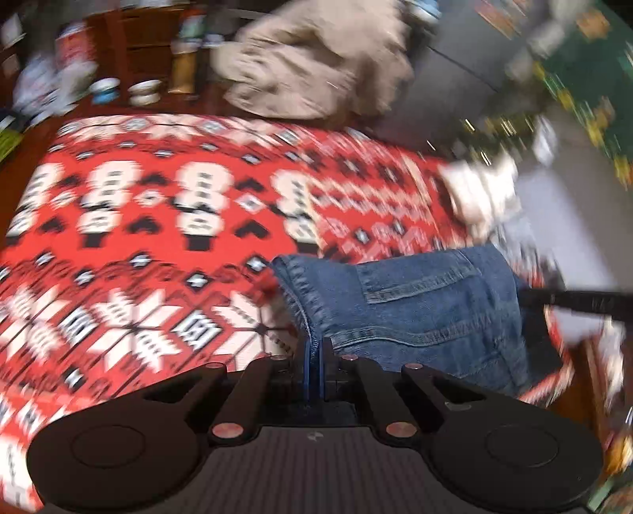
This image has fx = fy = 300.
How far from the camera would you say the spot at pixel 228,125 is? A rough figure will do.
44 cm
Looking at this photo, what's the depth of the spot at pixel 115,103? A rough figure will do.
106 cm
Using depth, how far is the spot at pixel 228,125 from the spot at pixel 521,227? A rough figure will do.
61 cm
Tell me the distance between the spot at pixel 376,387 and the spot at pixel 325,223. A rough figure will do.
33 cm
How much deeper does the spot at pixel 325,223 sit in the image than the spot at pixel 376,387? A rough figure will do.
32 cm
Tell me which of the spot at pixel 536,213 and the spot at pixel 127,162 is more distant from the lens.
the spot at pixel 536,213
